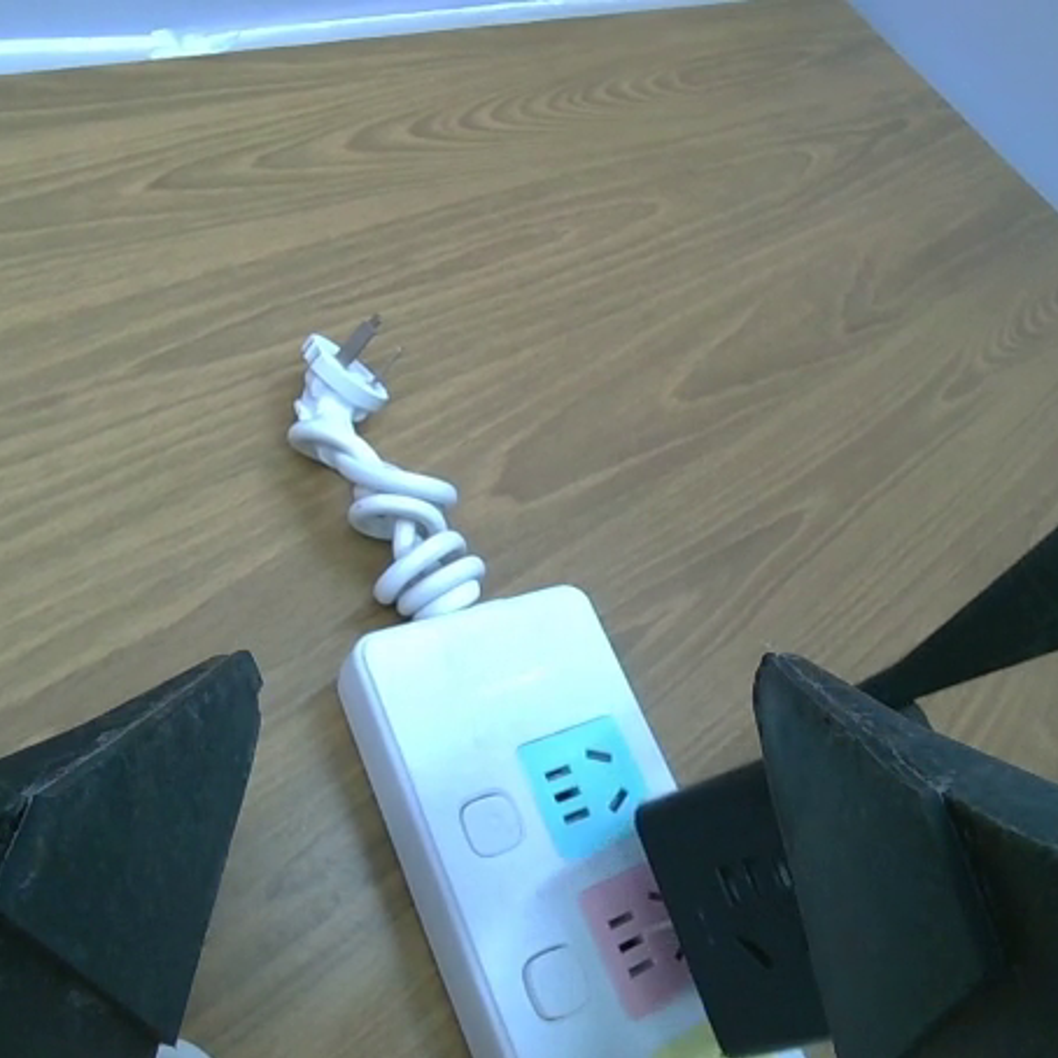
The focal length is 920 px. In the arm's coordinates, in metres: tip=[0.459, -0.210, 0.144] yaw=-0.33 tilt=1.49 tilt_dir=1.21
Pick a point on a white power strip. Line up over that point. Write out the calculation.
White power strip: pixel (506, 744)
Spot straight below the gripper: (358, 875)
Error right in the image: about 0.031 m
Error up in the image: about 0.031 m
Image right, in the arm's axes = (cos(yaw), sin(yaw)) = (cos(-0.33), sin(-0.33)) = (0.946, -0.324)
Image up, in the arm's axes = (-sin(yaw), cos(yaw)) = (0.324, 0.946)
Move = error right * image right + error up * image up = 0.031 * (0.946, -0.324) + 0.031 * (0.324, 0.946) = (0.039, 0.019) m
New position = tip + move = (0.459, -0.210) + (0.039, 0.019) = (0.498, -0.191) m
Length of the move = sqrt(0.039^2 + 0.019^2) = 0.043 m
Lined up before the move (within 0.02 m)? 0.043 >= 0.02, so no
